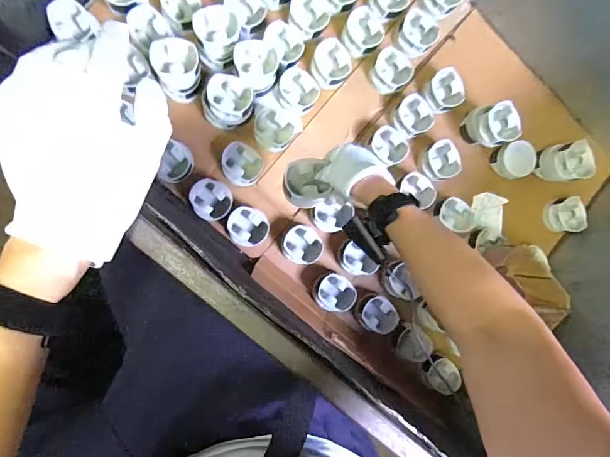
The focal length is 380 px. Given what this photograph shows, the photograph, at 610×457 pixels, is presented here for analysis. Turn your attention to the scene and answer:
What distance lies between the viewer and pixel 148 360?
1.329 feet

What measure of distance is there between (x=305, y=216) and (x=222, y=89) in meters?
0.274

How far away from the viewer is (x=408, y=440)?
317 mm

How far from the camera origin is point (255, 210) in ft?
2.333

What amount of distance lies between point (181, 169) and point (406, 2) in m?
0.539

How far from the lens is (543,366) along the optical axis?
0.839 ft

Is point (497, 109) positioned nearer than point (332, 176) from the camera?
No

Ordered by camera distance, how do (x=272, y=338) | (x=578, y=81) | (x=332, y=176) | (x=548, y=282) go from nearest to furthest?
(x=272, y=338) → (x=332, y=176) → (x=548, y=282) → (x=578, y=81)

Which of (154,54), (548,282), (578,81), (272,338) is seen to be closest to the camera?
(272,338)

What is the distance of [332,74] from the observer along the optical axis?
0.753 meters

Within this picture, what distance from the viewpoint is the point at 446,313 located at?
1.236 ft

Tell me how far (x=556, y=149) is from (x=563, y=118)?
0.084 metres

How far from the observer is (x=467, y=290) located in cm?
36.5

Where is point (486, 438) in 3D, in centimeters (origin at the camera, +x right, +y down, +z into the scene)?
(13.0, 15.1, 26.6)

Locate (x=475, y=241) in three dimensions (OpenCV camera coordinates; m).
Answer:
(0.349, 0.029, 0.775)

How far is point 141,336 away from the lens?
41.2cm

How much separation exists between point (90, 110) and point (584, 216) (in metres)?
0.928

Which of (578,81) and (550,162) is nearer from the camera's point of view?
(550,162)

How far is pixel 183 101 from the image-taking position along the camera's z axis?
69.8cm

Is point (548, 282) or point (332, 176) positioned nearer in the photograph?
point (332, 176)

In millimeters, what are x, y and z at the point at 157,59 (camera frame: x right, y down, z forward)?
(-246, -281, 639)

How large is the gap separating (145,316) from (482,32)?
2.798 ft

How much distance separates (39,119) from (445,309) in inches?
14.65
